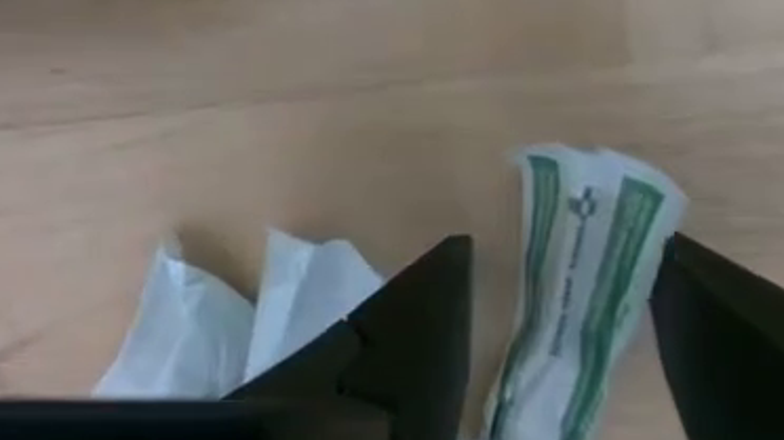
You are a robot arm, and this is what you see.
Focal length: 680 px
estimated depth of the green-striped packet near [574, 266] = 11 cm
